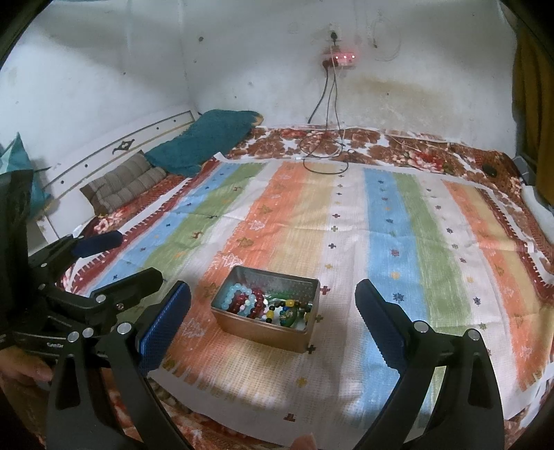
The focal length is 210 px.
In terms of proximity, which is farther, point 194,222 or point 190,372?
point 194,222

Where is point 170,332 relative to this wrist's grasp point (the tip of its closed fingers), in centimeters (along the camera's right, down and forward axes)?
(-4.9, 1.2, -4.9)

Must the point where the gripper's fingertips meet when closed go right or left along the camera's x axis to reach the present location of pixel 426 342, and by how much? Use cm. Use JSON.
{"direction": "right", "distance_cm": 5.6}

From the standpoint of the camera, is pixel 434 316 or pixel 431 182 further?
pixel 431 182

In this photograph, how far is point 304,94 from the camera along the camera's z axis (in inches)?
38.28

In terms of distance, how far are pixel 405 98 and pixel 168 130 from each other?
1.32 m

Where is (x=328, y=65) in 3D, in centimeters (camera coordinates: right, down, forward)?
(25.6, -78.3, 79.9)

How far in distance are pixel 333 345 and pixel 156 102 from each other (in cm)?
138.0

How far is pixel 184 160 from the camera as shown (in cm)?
87.3

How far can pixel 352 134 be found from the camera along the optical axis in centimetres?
94.0

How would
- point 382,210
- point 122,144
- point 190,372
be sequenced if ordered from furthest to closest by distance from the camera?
point 122,144, point 382,210, point 190,372

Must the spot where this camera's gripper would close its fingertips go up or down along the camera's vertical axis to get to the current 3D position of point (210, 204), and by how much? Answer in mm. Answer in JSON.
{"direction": "up", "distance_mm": 106}

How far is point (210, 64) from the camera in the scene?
994 mm

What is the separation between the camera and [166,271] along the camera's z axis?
414 millimetres

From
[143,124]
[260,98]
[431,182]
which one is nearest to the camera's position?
[431,182]

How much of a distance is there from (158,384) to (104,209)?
720 millimetres

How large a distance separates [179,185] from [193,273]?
0.51 meters

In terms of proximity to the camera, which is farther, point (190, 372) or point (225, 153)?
point (225, 153)

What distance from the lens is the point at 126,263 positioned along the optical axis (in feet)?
1.42

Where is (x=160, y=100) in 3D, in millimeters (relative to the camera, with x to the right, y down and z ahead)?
(-689, -754, 973)

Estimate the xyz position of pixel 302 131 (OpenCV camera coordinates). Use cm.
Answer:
(13.8, -51.0, 105.6)

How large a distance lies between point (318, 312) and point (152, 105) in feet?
4.27

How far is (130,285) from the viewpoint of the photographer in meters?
0.11

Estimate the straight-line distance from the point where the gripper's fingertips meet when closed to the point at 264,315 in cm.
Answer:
21.2

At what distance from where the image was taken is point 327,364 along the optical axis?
0.24m

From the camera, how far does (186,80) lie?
3.580 ft

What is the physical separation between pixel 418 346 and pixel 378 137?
1.06 meters
